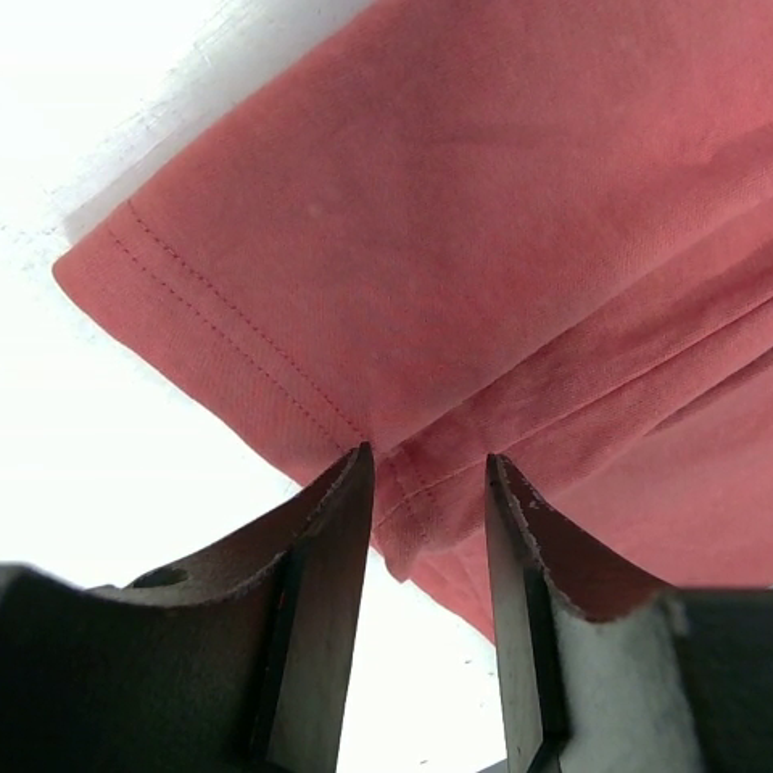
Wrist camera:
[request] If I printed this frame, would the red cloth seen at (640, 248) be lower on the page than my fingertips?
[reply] no
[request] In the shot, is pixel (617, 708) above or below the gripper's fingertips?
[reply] below
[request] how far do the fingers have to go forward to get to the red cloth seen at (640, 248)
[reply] 4.0 centimeters
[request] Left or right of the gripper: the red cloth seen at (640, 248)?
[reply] right
